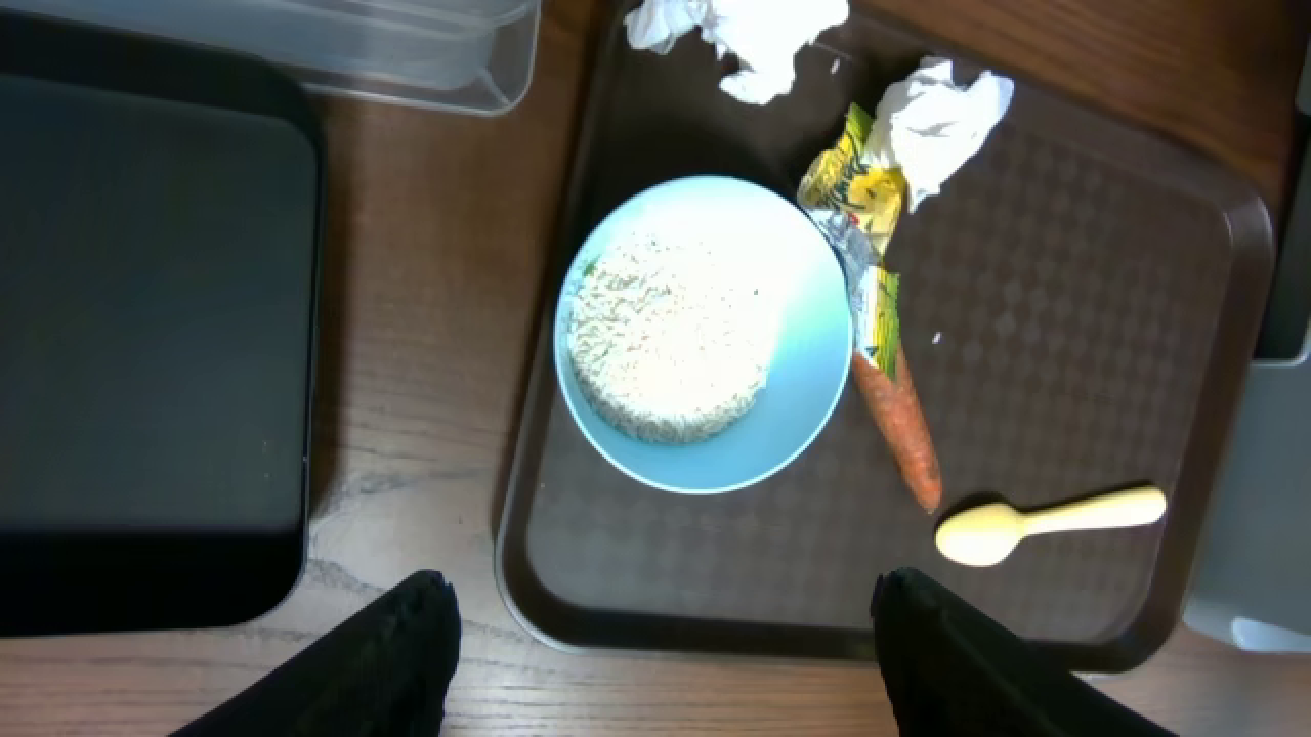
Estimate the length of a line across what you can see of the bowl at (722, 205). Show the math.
Actual size ≈ 12.1 cm
Edge pixels: (702, 177), (702, 492)
Size in pixels = 492 - 177 = 315 px
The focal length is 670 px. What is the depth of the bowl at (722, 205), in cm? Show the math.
Distance = focal length × actual size / size in pixels = 670 × 12.1 / 315 = 25.7 cm
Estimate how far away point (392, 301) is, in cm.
26.1
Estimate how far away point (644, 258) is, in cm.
27.5
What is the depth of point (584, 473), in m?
0.290
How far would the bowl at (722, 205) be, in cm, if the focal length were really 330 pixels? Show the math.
Distance = focal length × actual size / size in pixels = 330 × 12.1 / 315 = 12.7 cm
